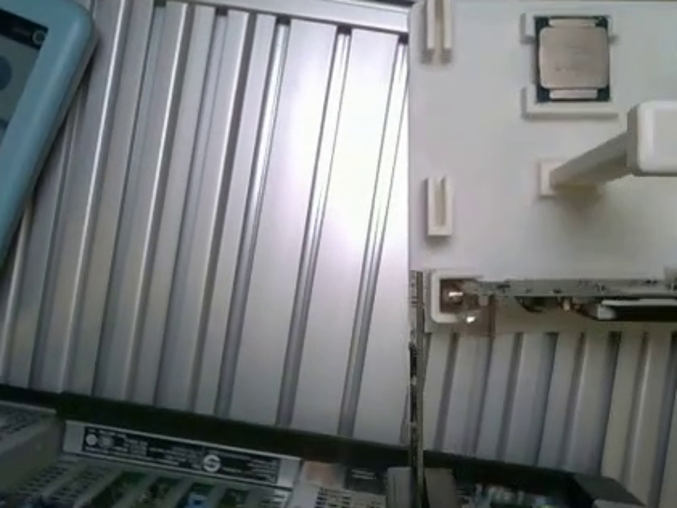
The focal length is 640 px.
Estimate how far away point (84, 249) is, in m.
0.398
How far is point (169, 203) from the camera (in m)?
0.398
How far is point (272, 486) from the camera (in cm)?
37.4
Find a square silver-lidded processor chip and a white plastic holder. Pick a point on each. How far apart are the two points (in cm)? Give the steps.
Square silver-lidded processor chip: pixel (573, 44), depth ≈ 38.2 cm
White plastic holder: pixel (666, 140), depth ≈ 24.7 cm
Gap across the image ≈ 8.2 cm
Depth gap = 38.2 − 24.7 = 13.5 cm
Straight-line distance = √(gap across the image² + depth gap²) = √(8.2² + 13.5²) = 15.8 cm
